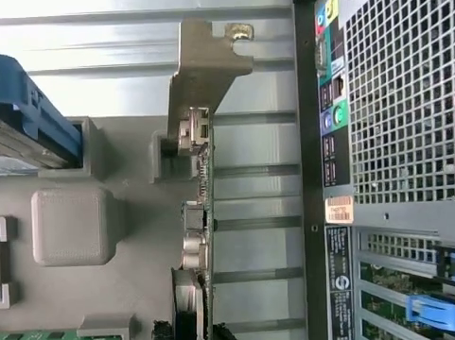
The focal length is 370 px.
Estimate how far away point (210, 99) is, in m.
0.14
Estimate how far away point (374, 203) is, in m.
0.21
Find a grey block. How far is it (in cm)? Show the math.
Position in the image: (78, 218)
Edges: (76, 185), (78, 265)
Size in the image = sqrt((78 - 76)^2 + (265 - 185)^2) = 80 px
True size ≈ 2.9 cm
Depth = focal length * true size / size in the image = 370 * 2.9 / 80 = 13.4 cm
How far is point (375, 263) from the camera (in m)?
0.24
